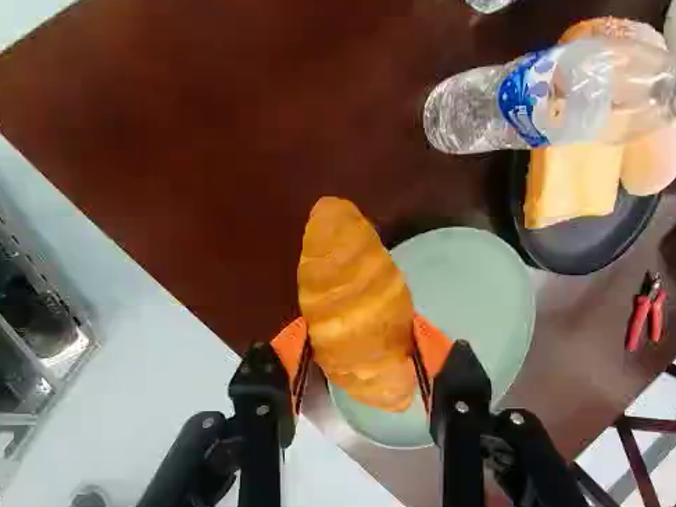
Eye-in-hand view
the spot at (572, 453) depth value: 49.6cm.
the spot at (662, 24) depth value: 35.1cm.
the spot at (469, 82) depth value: 24.3cm.
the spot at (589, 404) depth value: 47.9cm.
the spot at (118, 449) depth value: 105.1cm.
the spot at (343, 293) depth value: 16.4cm.
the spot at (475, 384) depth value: 12.5cm.
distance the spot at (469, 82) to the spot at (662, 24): 31.9cm.
